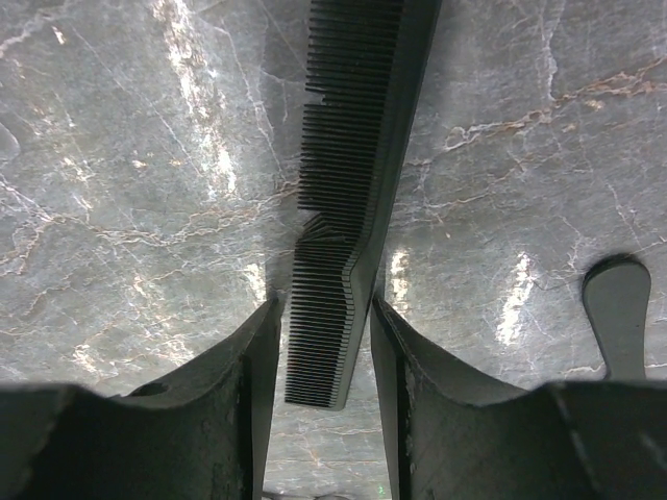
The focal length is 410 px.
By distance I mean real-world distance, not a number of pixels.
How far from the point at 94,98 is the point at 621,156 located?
0.139 m

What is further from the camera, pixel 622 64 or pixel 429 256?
pixel 429 256

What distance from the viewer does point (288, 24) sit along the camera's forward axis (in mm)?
89

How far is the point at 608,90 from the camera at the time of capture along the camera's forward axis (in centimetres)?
9.8

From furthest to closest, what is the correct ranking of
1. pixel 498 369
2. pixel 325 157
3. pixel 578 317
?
pixel 498 369 → pixel 578 317 → pixel 325 157

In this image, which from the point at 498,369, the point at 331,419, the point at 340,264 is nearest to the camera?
the point at 340,264

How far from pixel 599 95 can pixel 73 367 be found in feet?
0.704

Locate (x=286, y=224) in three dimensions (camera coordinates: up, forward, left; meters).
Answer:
(0.008, 0.126, 0.014)

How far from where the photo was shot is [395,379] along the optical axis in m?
0.092

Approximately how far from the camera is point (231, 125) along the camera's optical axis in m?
0.104

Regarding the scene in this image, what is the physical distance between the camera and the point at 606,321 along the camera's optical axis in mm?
152

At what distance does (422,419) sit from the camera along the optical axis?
0.068 meters

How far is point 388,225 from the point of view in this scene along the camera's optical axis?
124 mm

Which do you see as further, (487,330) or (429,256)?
(487,330)

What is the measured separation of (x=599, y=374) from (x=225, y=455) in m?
0.180

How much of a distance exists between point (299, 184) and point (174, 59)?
4.4cm

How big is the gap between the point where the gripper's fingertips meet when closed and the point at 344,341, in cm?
1.8

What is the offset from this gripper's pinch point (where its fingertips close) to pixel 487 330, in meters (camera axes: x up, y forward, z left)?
(-0.011, 0.011, -0.063)

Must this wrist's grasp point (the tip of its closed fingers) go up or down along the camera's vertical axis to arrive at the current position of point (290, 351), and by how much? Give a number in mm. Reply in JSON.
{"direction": "down", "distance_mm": 19}

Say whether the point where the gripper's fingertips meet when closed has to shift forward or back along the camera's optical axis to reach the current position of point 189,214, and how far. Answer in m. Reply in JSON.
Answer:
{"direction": "back", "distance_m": 0.026}

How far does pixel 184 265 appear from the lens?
0.137m

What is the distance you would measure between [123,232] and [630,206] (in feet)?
0.508

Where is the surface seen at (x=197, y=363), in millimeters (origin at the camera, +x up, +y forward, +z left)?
(-25, 90, 30)

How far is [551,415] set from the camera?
35 mm

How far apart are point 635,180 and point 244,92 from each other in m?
0.110

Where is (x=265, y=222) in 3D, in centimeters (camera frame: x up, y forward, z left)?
(0.9, 12.5, 2.0)

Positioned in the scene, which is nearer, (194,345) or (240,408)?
(240,408)
